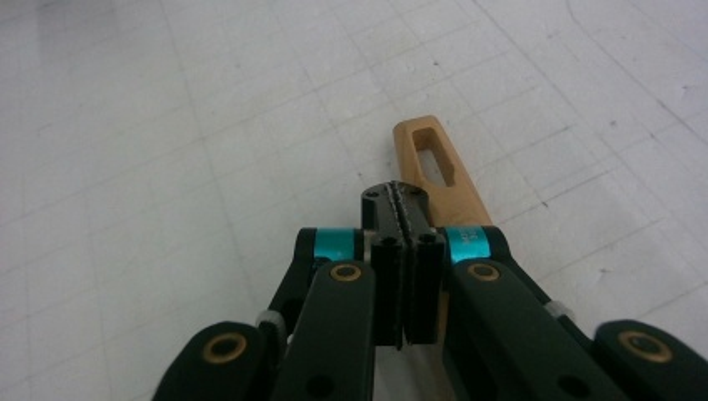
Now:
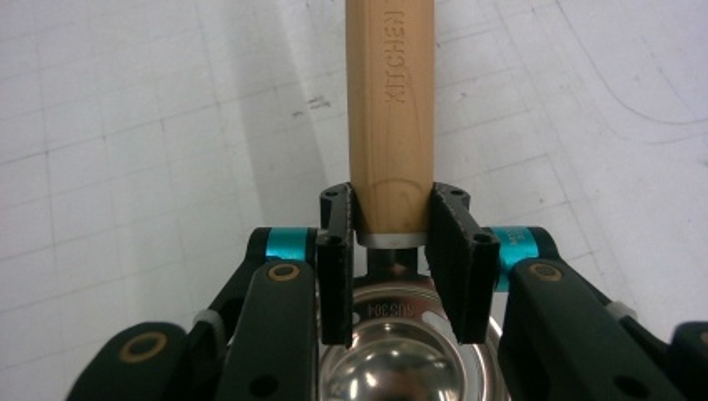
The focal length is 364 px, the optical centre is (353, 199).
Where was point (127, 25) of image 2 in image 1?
[139, 239]
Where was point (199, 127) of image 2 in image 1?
hidden
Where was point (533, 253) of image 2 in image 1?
on the gripper
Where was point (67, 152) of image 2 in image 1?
out of view
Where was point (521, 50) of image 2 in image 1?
[660, 193]
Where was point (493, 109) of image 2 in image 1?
[656, 287]
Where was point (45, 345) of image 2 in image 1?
out of view
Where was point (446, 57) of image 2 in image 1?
[561, 219]
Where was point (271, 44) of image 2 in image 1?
hidden
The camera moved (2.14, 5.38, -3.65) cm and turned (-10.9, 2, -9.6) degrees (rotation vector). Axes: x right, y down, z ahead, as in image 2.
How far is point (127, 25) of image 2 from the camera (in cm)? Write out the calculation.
Same point in image 1: (139, 239)
Lens distortion: small
With the camera's turn undone = (139, 239) rotated by (10.9, -2, 9.6) degrees = (122, 132)
Disparity in y = 132 - 25 = 107 px
Pixels from centre = 132 - 199 = -67 px
Depth = (focal length * move down - pixels from centre * move ahead) / disparity = (364 * 5.38 - (-67) * (-3.65)) / 107 = (1958.32 - 244.55) / 107 = 1713.77 / 107 = 16.0 cm
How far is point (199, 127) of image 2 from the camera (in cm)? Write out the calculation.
Same point in image 1: hidden, so can't triangulate
Estimated depth ≈ 14.6 cm
